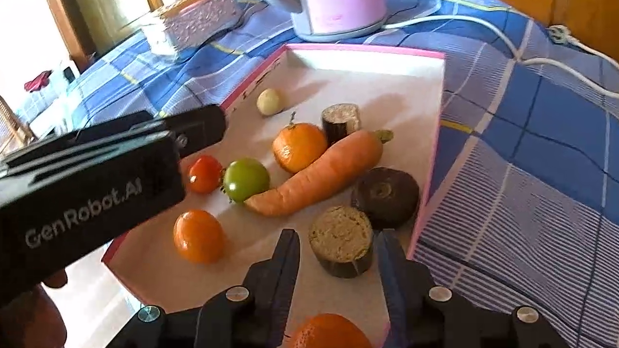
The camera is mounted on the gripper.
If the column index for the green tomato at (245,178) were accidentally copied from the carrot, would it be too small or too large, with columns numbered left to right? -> Too large.
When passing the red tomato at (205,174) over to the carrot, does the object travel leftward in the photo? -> No.
